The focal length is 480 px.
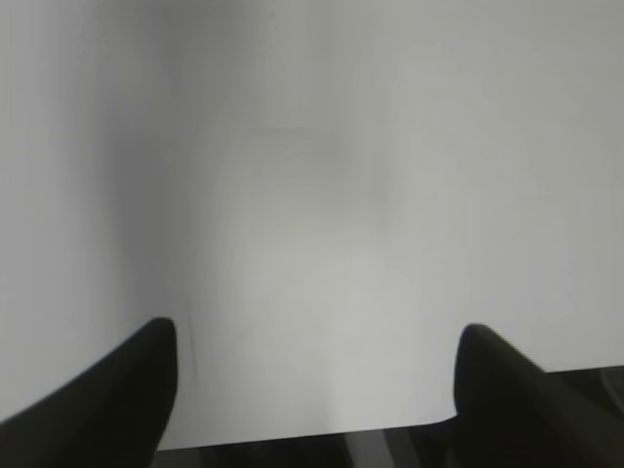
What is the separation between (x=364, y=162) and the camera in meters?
0.25

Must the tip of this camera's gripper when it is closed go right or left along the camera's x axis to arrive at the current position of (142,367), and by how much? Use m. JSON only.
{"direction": "left", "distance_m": 0.037}

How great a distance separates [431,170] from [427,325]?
85 millimetres

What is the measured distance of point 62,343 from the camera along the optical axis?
0.26 m

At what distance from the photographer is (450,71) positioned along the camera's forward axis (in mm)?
252

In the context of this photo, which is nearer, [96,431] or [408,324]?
[96,431]

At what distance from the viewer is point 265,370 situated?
10.33 inches

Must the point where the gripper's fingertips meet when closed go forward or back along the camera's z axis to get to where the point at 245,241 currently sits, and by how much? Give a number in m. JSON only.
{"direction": "forward", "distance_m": 0.135}

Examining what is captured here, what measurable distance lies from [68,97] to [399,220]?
182mm

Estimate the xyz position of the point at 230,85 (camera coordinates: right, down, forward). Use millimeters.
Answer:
(-42, -68, 248)

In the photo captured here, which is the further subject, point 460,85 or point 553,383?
point 460,85

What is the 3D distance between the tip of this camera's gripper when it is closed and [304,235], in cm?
13.8

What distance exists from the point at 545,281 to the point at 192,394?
7.94 inches

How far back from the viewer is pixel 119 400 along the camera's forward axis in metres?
0.09

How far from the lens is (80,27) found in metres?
0.24

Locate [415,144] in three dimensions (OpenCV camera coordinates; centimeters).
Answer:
(5.5, -3.8, 25.5)

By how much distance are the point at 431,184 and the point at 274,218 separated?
0.282ft

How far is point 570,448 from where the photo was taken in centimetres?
7.2

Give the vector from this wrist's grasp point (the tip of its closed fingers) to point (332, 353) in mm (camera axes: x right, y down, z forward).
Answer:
(9, 43, 143)

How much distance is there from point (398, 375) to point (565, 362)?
9.4 cm

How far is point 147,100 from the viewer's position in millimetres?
247

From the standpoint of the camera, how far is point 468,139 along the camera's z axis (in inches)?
10.06

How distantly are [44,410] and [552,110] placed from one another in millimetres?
261

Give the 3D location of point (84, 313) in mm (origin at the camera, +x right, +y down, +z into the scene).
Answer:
(-120, 51, 255)

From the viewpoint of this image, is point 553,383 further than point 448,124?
No
